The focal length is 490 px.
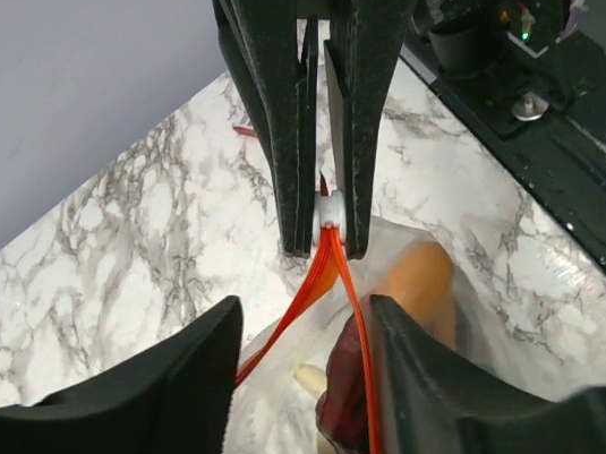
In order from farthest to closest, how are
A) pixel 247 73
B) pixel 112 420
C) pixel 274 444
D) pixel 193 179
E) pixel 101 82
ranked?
1. pixel 101 82
2. pixel 193 179
3. pixel 274 444
4. pixel 247 73
5. pixel 112 420

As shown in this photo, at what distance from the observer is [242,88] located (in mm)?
153

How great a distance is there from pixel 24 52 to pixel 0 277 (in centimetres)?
31.3

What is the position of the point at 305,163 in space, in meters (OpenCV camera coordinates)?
(0.001, -0.016, 0.123)

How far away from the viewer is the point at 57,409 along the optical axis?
0.209ft

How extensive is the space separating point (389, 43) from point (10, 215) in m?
0.806

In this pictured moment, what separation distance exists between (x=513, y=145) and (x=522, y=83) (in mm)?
60

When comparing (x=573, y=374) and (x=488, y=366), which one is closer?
(x=573, y=374)

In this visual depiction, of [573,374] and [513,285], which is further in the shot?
[513,285]

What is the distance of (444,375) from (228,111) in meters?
0.583

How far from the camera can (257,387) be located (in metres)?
0.429

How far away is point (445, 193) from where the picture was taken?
426 millimetres

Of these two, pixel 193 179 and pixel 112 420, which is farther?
pixel 193 179

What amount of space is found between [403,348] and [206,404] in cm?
4.5

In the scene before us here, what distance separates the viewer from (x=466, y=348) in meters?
0.358

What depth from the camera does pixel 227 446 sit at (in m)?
0.417

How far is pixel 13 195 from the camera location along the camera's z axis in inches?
29.34

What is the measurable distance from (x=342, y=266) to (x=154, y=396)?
2.63 inches

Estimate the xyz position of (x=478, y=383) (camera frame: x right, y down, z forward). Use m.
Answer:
(0.029, 0.026, 0.079)

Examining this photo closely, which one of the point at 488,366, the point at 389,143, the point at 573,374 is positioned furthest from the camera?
the point at 389,143

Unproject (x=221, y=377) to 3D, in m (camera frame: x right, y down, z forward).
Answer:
(-0.020, 0.037, 0.121)

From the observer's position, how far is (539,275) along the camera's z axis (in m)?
0.355

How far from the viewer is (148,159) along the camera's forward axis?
663 mm
